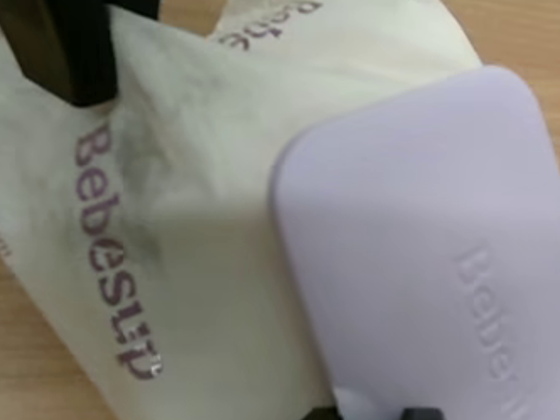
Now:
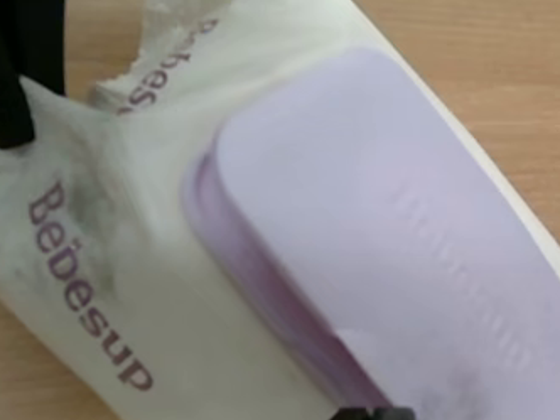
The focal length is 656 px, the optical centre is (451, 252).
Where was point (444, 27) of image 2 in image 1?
[516, 9]
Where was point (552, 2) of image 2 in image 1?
out of view
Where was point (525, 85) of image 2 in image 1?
out of view
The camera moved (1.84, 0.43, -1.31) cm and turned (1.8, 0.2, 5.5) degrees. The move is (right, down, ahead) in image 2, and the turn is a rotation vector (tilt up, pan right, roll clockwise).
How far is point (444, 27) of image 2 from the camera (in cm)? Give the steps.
Same point in image 1: (516, 9)
Lens distortion: small
With the camera's turn undone = (516, 9) rotated by (-1.8, -0.2, -5.5) degrees = (491, 27)
Shift in x = 491 - 444 = 47 px
Pixels from centre = 491 - 451 = 40 px
Depth = (focal length · move right - pixels from centre · move ahead) / shift = (656 · 1.84 - 40 · (-1.31)) / 47 = (1207.04 - (-52.4)) / 47 = 1259.44 / 47 = 26.8 cm
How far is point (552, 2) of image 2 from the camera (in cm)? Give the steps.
Same point in image 1: out of view, so can't triangulate
Depth by eye ≈ 29.8 cm
